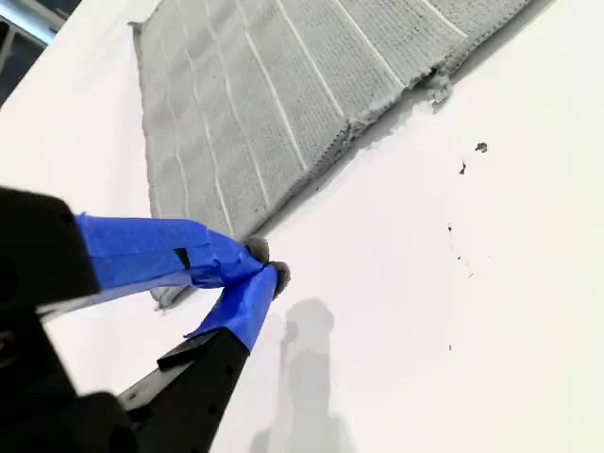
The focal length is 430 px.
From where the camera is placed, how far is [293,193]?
18.8 cm

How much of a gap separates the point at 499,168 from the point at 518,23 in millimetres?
56

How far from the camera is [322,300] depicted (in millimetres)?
160

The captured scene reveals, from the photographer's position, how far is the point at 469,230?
133mm

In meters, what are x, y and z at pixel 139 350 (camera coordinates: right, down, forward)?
(-0.088, 0.065, 0.225)

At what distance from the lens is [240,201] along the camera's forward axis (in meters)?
0.208

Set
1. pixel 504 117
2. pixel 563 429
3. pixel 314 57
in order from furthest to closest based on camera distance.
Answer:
pixel 314 57 > pixel 504 117 > pixel 563 429

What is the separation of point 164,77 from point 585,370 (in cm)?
32.9

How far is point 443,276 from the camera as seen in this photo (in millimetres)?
133

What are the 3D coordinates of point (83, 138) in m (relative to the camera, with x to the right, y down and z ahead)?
(-0.220, -0.087, 0.425)

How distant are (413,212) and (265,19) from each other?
0.567 feet

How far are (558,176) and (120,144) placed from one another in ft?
1.064

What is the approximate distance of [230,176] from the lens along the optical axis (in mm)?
223

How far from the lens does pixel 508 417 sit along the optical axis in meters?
0.109

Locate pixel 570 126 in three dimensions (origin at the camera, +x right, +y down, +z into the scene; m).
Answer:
(0.077, -0.029, 0.125)

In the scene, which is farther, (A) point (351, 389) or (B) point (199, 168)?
(B) point (199, 168)

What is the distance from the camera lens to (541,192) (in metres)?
0.124

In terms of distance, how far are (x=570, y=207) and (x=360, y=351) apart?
0.250ft

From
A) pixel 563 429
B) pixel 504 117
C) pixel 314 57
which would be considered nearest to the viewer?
pixel 563 429

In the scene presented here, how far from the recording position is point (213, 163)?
23.9 centimetres

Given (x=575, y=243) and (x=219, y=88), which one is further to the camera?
(x=219, y=88)

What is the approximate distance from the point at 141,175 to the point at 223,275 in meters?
0.215

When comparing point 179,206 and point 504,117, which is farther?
point 179,206
